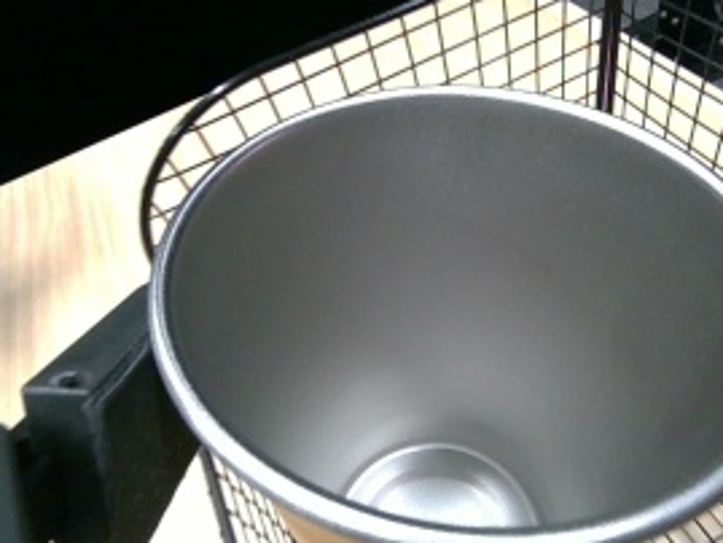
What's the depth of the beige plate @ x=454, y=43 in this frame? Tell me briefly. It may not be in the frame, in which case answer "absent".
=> absent
What's the depth of the cup @ x=477, y=337 in this frame? Tell me briefly. It may not be in the frame, in which case answer "absent".
=> Maybe 12.7 centimeters.
